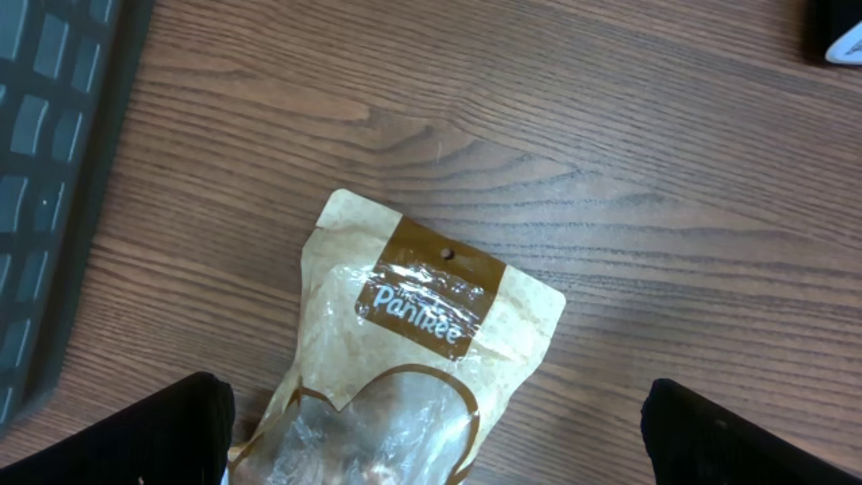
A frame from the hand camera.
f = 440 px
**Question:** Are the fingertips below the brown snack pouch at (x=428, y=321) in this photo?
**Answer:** yes

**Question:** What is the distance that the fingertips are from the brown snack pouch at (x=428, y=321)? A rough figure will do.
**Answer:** about 6 in

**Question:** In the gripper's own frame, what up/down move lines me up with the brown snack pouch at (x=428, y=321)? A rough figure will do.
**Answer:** 3 in down

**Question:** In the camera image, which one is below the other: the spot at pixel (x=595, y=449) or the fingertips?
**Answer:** the spot at pixel (x=595, y=449)

